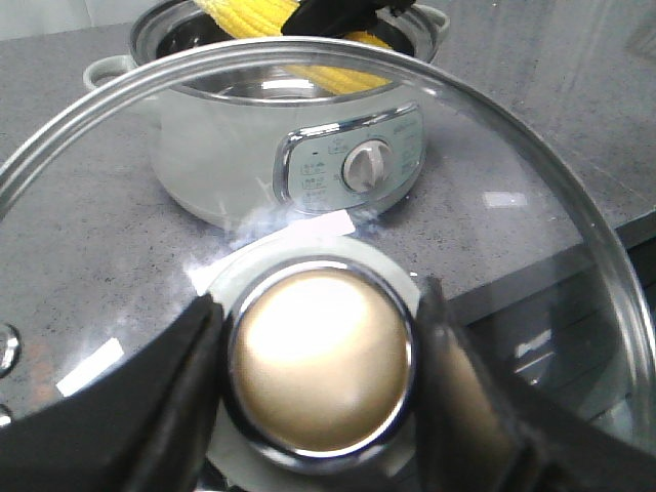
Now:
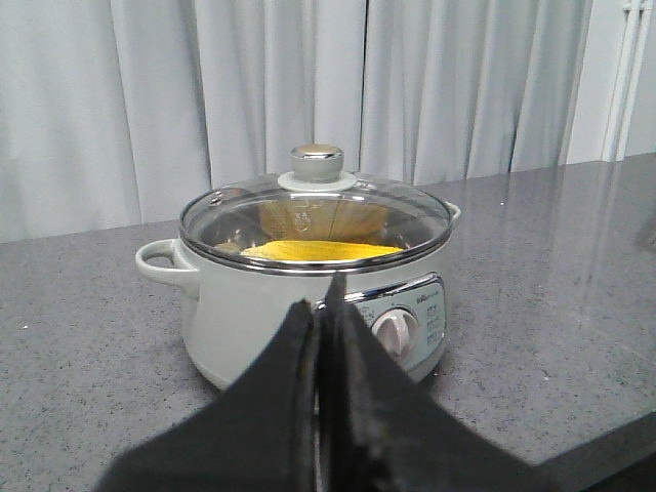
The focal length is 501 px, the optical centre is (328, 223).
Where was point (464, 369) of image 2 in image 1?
[435, 192]
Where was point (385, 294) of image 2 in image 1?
[362, 125]
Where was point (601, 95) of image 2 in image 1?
out of view
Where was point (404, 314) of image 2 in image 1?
[379, 145]
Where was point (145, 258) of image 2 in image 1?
[94, 79]
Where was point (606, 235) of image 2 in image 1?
[598, 43]
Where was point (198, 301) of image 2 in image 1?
[161, 130]
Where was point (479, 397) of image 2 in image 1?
[447, 219]
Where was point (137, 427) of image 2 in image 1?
[117, 252]
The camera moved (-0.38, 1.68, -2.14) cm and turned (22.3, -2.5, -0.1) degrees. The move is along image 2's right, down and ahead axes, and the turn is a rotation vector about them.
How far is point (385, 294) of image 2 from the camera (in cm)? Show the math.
In image 1: (362, 125)
Lens distortion: small
With the camera's turn undone = (362, 125) rotated by (-22.3, 2.5, 0.1) degrees = (384, 323)
Parallax in y = 323 - 294 = 29 px
Pixels from centre = 323 - 223 = 100 px
Depth = (focal length · move down - pixels from centre · move ahead) / parallax = (501 · 1.68 - 100 · (-2.14)) / 29 = (841.68 - (-214)) / 29 = 1055.68 / 29 = 36.4 cm
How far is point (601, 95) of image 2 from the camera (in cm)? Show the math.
In image 1: out of view, so can't triangulate
Estimated depth ≈ 118.2 cm
